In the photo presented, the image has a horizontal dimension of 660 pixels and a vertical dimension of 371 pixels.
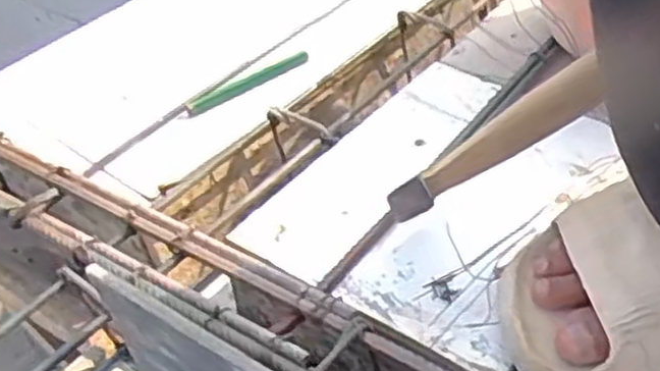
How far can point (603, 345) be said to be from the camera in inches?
17.87

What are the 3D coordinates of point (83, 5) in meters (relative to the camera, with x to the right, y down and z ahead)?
(-0.609, -0.445, 1.998)

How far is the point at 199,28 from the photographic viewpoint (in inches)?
37.77

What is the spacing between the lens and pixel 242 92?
0.77 meters

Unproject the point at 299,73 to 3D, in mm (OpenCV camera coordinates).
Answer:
(-29, -111, 783)

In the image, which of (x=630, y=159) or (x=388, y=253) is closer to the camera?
(x=630, y=159)

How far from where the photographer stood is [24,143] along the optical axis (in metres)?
0.88

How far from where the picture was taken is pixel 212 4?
978mm

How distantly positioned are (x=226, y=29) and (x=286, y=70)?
220mm

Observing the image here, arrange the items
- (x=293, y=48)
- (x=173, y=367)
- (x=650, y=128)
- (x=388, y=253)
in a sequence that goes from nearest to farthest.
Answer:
(x=650, y=128) < (x=173, y=367) < (x=388, y=253) < (x=293, y=48)

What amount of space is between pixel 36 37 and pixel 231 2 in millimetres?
1428

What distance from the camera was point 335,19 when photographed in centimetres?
82.4

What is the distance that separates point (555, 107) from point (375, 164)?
7.88 inches

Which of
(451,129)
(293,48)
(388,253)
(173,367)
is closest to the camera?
(173,367)

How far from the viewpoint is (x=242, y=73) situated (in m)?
0.77

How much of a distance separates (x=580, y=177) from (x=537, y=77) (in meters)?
0.13

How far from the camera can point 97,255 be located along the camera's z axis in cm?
58.7

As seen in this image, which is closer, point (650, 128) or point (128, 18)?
point (650, 128)

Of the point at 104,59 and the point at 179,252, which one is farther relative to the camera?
the point at 104,59

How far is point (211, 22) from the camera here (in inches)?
38.25

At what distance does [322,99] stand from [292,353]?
353mm

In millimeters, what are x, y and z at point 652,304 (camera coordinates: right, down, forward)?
(186, 69, 438)

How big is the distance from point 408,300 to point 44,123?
1.712ft
